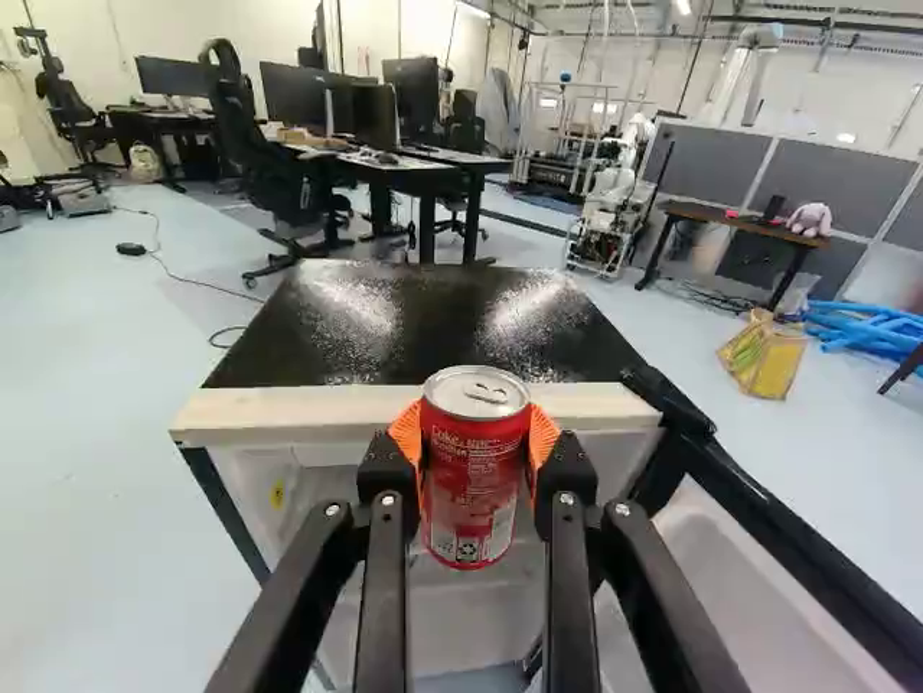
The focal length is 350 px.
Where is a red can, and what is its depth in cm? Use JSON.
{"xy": [475, 484], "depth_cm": 17.4}
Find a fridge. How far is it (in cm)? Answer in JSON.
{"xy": [431, 322], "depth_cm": 46.0}
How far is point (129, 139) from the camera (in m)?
4.135
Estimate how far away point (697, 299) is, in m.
2.822
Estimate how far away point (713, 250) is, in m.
2.897
